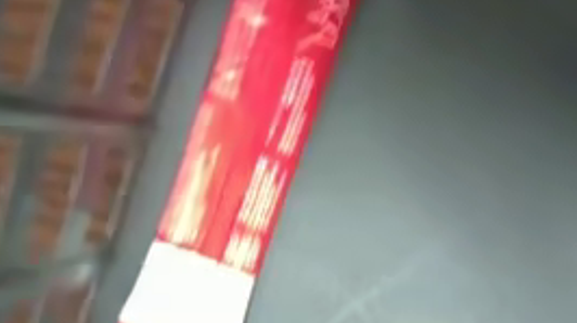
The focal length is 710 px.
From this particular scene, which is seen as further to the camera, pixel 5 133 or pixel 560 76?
pixel 560 76

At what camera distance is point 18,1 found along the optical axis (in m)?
0.115

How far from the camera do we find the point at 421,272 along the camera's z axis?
0.177 m

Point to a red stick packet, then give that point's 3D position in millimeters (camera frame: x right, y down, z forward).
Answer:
(259, 107), at (-8, -13, 178)

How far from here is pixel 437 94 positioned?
0.581ft

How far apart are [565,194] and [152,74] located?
0.334 feet

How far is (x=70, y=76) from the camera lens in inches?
5.34

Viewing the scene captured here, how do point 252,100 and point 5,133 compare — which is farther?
point 252,100

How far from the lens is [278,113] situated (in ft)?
0.584

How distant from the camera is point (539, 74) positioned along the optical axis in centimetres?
17.4

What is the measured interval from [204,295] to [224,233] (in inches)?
0.70

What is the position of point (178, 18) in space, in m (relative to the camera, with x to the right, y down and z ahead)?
(-0.026, -0.034, 0.171)

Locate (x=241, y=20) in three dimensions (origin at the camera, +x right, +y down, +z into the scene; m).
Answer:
(-0.012, -0.034, 0.177)

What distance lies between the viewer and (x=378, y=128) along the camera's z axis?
0.179m

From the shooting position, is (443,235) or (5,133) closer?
(5,133)

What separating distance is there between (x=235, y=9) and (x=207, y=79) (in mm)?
18

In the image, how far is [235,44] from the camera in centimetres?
17.7

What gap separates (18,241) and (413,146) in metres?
0.096
